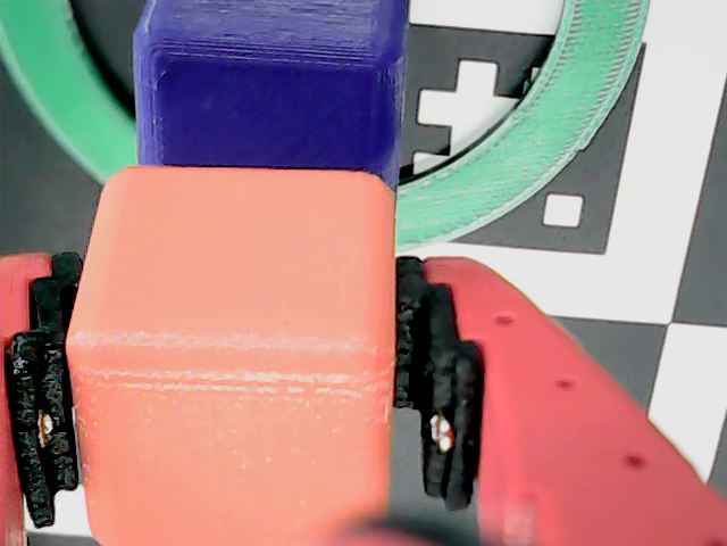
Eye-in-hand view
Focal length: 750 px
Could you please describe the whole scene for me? A gripper with red fingers and black pads is holding a salmon-orange block in the foreground. Behind it are a dark blue block and a green ring. Beneath them is a black and white patterned surface.
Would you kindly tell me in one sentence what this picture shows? It shows a close-up of a red and black gripper holding an orange block near a blue block and a green ring on a black and white surface.
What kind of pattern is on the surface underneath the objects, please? A black and white checkered pattern with blocky markers
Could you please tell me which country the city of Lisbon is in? Portugal
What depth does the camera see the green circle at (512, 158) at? 9.5cm.
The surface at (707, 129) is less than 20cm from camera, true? yes
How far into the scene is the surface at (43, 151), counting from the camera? The depth is 9.8cm.
